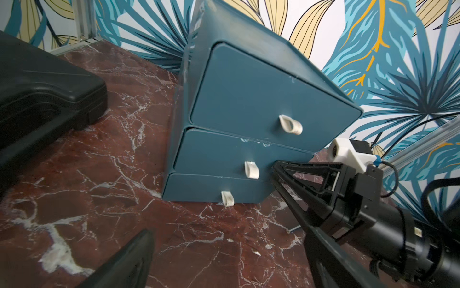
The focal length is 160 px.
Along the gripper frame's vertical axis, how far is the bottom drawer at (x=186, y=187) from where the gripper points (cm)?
You'd move 6.2 cm down.
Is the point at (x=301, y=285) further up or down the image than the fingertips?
In the image, the point at (x=301, y=285) appears further down.
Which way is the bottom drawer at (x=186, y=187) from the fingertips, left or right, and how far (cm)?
That's 6.0 cm to the left.
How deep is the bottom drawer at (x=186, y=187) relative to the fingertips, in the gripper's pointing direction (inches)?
The bottom drawer at (x=186, y=187): 4.3 in.
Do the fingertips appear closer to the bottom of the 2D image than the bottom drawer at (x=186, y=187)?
Yes.
